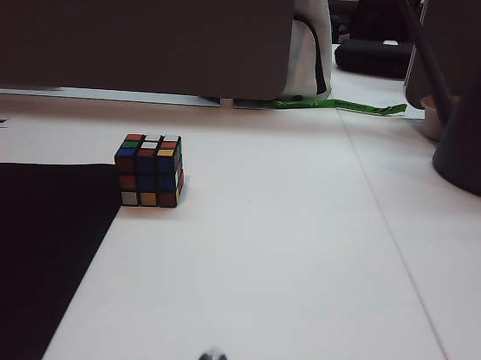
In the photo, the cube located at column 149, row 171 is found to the left of the gripper.
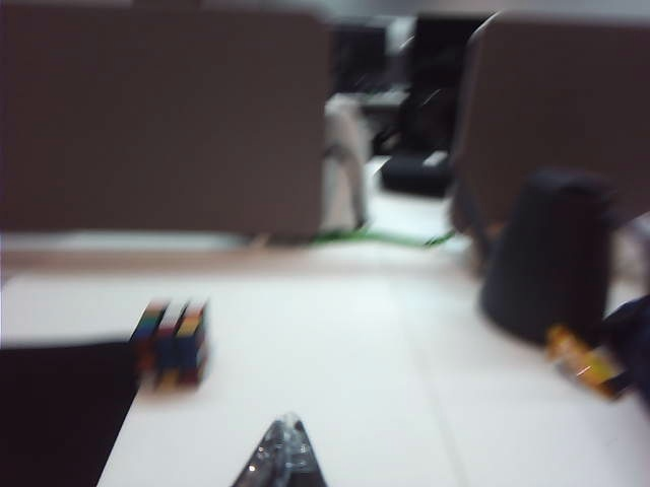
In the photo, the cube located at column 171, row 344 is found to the left of the gripper.
